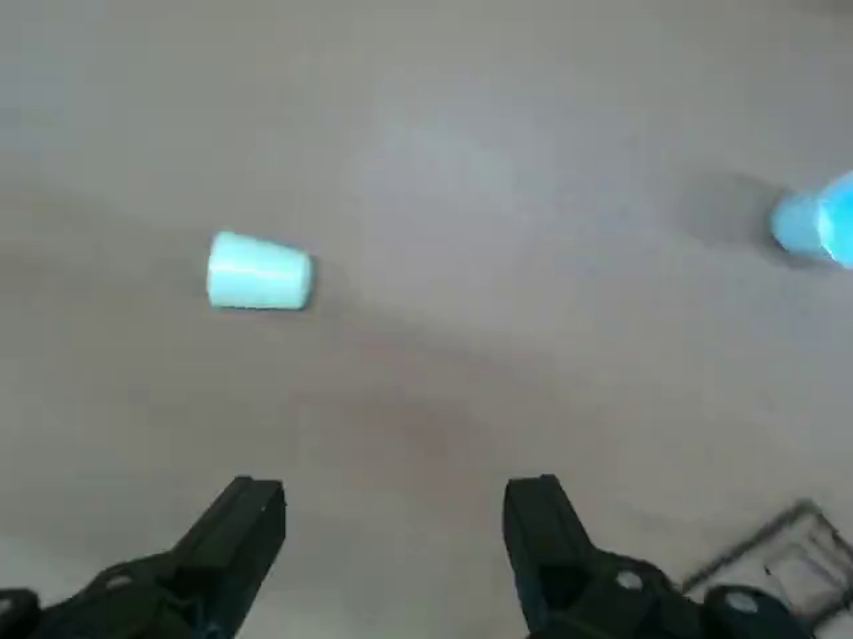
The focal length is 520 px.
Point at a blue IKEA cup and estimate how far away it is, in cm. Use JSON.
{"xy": [817, 220], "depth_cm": 44.8}
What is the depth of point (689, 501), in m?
0.572
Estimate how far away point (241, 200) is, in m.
0.526
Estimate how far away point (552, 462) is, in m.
0.567
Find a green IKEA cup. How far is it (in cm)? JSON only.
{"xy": [259, 270], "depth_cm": 48.2}
